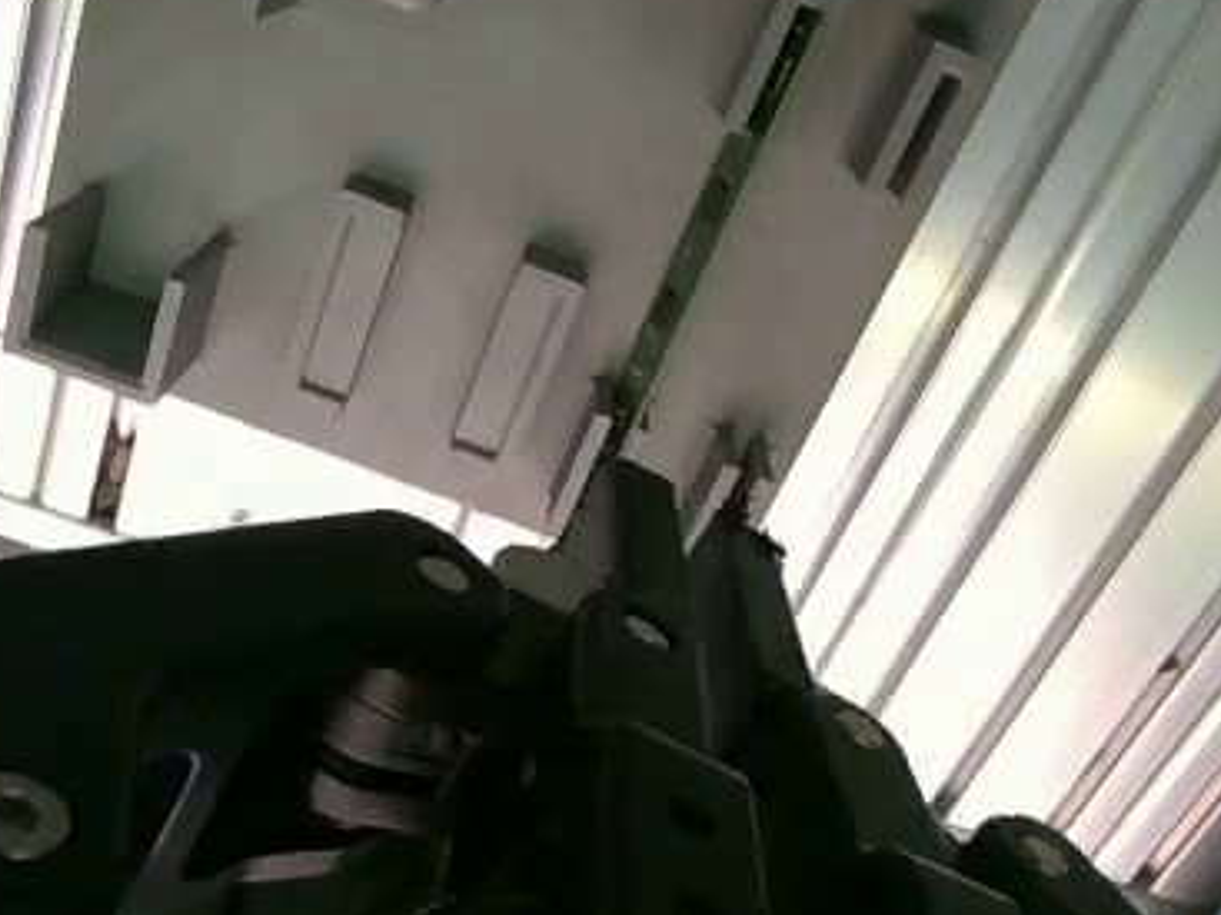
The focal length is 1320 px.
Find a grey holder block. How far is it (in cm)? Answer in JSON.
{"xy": [118, 341], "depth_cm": 32.6}
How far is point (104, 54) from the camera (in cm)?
31.4
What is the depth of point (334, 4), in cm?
30.7
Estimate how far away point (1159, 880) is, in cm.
44.9
